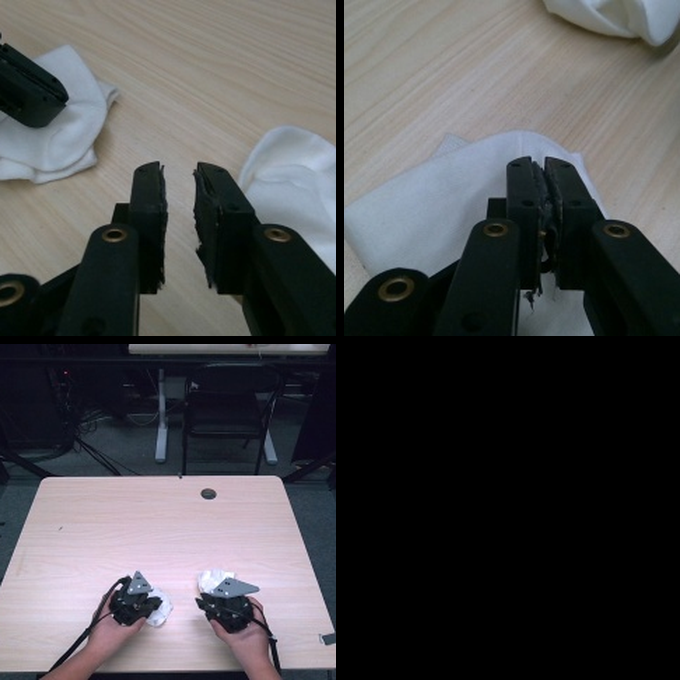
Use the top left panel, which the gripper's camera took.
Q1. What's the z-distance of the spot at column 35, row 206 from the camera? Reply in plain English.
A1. Estimated at 15.9 cm.

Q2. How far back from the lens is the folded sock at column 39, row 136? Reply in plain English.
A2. Approximately 17.2 cm.

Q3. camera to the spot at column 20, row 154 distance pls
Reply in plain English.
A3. Its depth is about 16.7 cm.

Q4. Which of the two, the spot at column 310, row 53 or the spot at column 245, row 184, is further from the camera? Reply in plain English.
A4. That's the spot at column 310, row 53.

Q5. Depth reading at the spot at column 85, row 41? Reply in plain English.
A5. Its depth is about 24.1 cm.

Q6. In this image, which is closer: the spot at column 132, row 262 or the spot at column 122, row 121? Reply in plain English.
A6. Pretty sure it's the spot at column 132, row 262.

